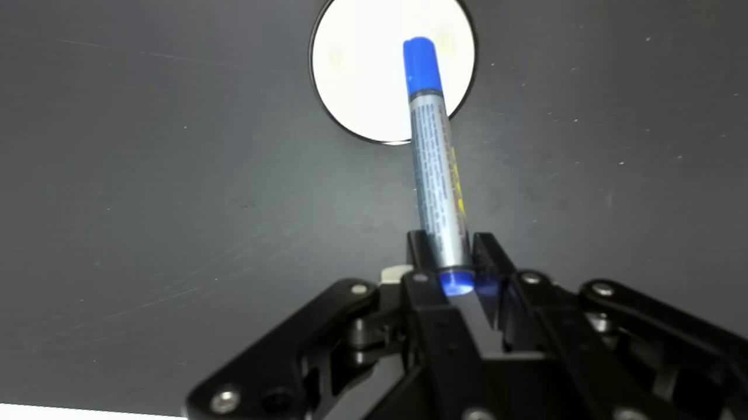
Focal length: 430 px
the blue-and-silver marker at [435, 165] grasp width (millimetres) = 18
